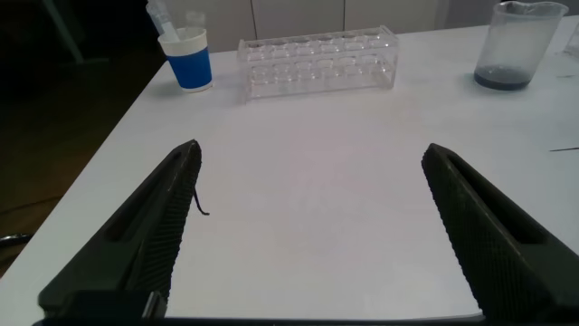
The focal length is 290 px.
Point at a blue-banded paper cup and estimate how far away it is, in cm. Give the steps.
Pixel: (185, 51)
Edges: (182, 40), (189, 91)
Apparent size = sqrt((189 - 182)**2 + (91 - 40)**2) = 51 px
True size ~ 8.6 cm
Depth = focal length * true size / apparent size = 290 * 8.6 / 51 = 48.9 cm
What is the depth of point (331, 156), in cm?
34.8
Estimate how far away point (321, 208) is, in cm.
28.9
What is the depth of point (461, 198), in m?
0.092
